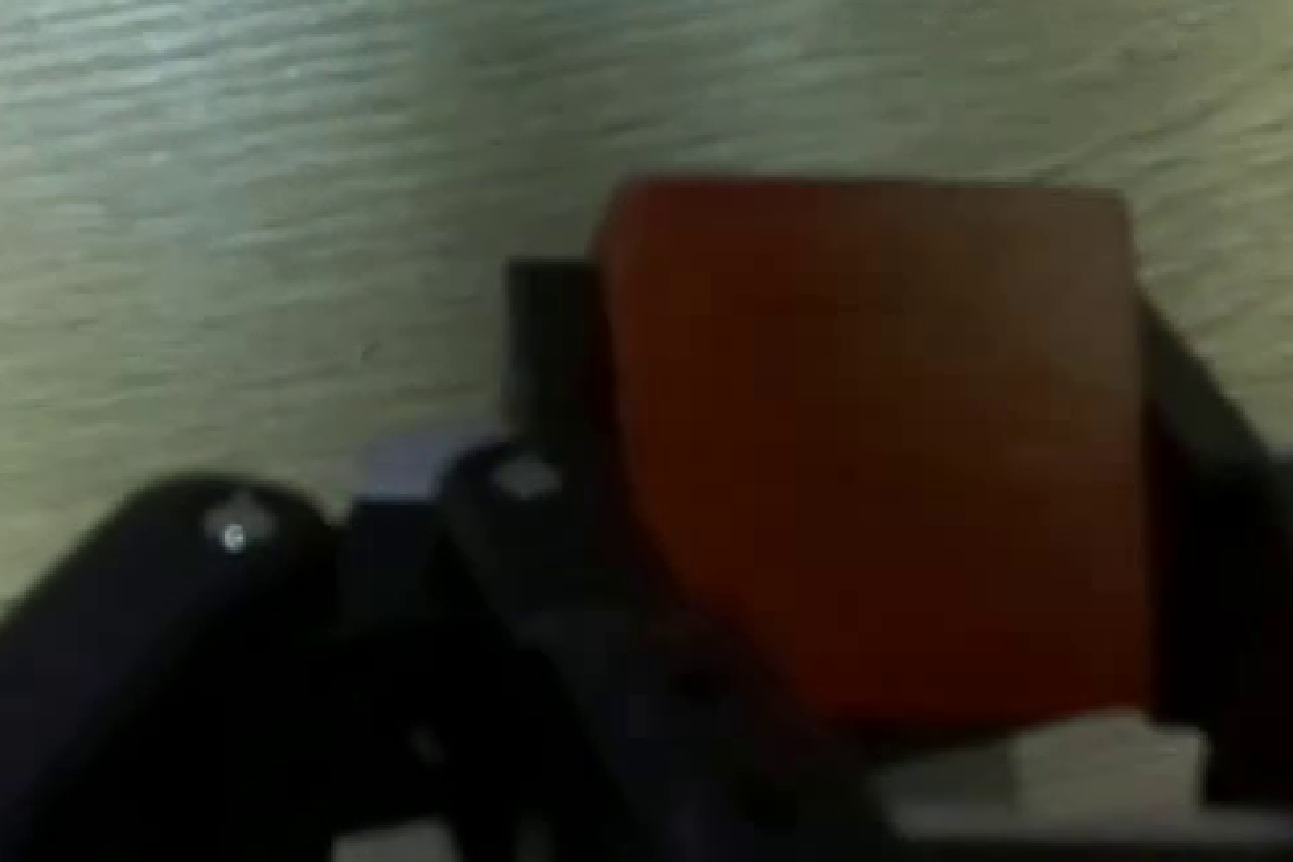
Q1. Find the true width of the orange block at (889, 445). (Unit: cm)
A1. 3.9 cm

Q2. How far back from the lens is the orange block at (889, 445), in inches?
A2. 5.5 in

